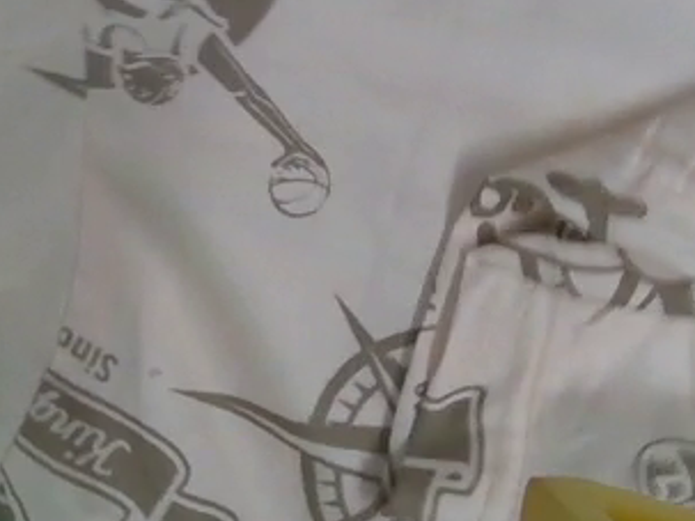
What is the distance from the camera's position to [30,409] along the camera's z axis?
22.2 cm

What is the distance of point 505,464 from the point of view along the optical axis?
8.57 inches

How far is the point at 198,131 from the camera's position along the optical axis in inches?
8.01

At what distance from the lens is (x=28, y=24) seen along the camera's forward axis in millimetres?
199

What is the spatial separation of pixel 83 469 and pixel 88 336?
3.5 centimetres

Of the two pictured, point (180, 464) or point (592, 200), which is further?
point (180, 464)

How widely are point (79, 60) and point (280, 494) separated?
115mm

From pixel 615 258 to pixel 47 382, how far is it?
5.38 inches

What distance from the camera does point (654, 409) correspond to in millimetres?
212

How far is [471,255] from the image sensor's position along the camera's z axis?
0.207 m

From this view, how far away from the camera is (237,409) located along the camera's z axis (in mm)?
219

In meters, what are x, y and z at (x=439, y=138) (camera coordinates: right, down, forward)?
(0.020, -0.027, 0.201)

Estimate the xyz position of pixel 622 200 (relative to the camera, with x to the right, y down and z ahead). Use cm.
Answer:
(5.7, -1.3, 19.8)

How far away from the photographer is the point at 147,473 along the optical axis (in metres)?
0.224

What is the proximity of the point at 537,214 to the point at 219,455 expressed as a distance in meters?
0.095

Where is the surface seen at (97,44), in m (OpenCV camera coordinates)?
(-0.058, -0.050, 0.200)

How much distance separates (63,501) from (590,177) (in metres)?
0.150

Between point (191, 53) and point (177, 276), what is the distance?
0.052 meters

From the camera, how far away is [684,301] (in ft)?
0.668

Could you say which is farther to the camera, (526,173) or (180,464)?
(180,464)
